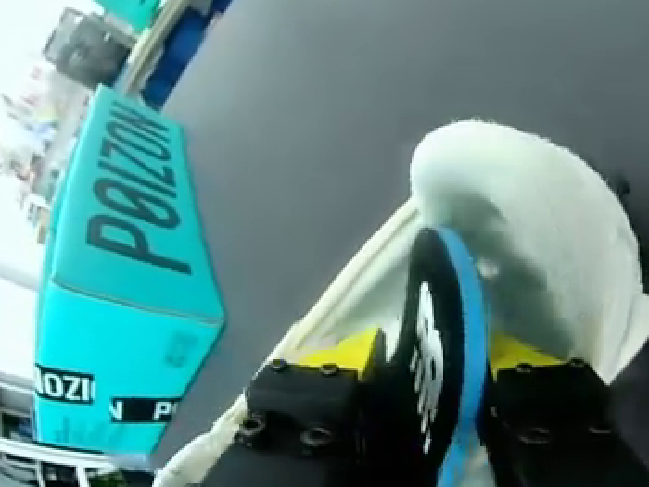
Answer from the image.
I need to know if pixel (175, 300) is closer than 200 mm to the camera. Write 1 for yes and 0 for no.
0
What's the distance to pixel (395, 206) from the camera position? Tell me briefly.
229 mm or so.
How far off is pixel (117, 52) from pixel (397, 6)? Tell me briefly.
It's about 2506 mm.
Estimate the camera's range to pixel (616, 124). Tell me briefly.
Approximately 140 mm.
Which is farther from the spot the photo was taken from, pixel (117, 52) or pixel (462, 380)? Tell me briefly.
Pixel (117, 52), I'd say.
Who's closer to the camera, pixel (490, 34) or pixel (397, 6)? Tell me briefly.
Pixel (490, 34) is closest.
Estimate, in the real 3D scene, the distance from pixel (490, 34) to pixel (462, 380). Tell me briefly.
About 218 mm.
What's the straight distance from pixel (175, 300) over to pixel (616, 124)? Tell me briefly.
Estimated: 329 mm.
